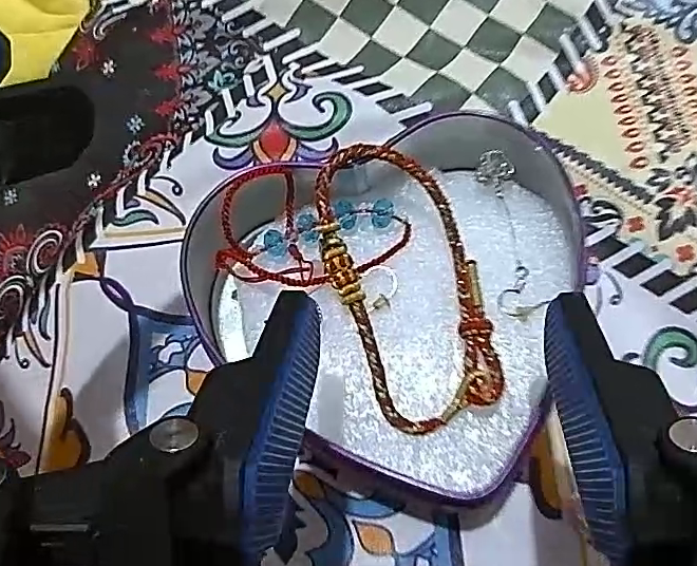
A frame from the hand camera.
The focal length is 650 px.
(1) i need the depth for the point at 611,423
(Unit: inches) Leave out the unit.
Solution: 3.3
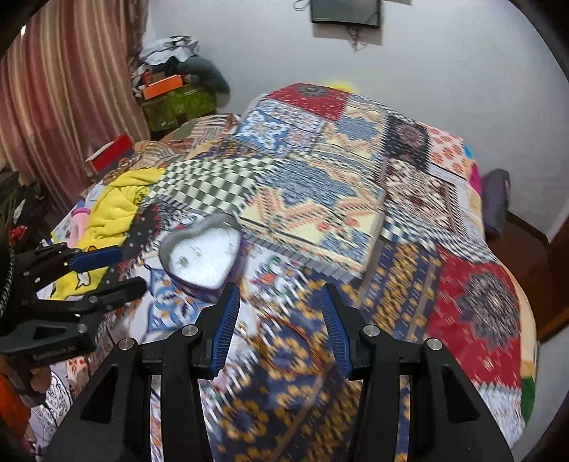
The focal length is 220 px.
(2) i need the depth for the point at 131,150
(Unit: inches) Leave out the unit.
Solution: 38.2
